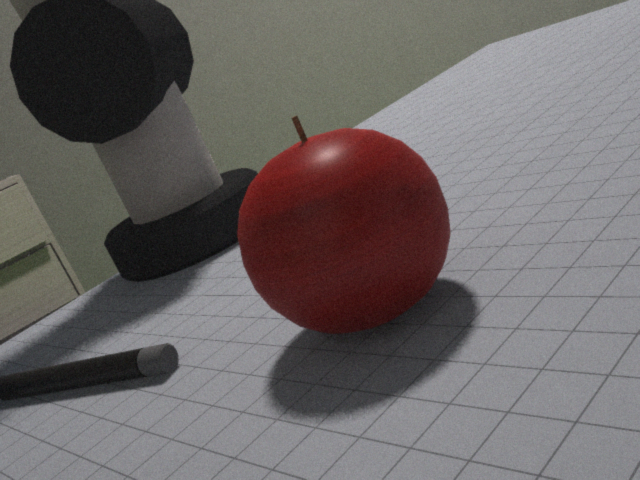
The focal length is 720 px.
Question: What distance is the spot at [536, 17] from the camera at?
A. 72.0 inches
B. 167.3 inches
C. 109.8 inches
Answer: C

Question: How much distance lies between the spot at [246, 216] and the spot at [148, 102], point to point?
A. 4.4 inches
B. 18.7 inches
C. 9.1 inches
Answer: C

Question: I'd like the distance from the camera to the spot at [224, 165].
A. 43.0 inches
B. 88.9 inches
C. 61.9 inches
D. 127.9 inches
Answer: D

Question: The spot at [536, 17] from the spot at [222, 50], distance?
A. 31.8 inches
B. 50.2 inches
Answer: B

